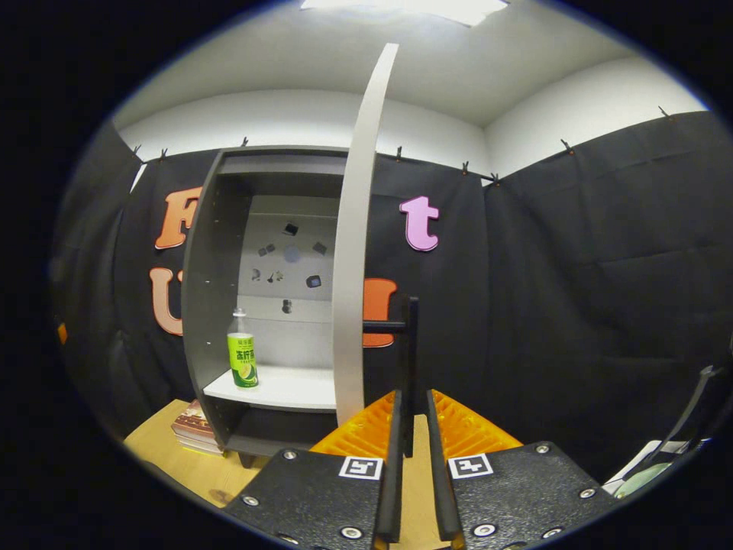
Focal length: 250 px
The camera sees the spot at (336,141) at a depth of 60.9 inches.
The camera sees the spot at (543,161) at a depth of 34.0 inches.
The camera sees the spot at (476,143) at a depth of 77.8 inches.
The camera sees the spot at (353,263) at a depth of 5.6 inches.
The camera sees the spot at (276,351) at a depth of 27.3 inches.
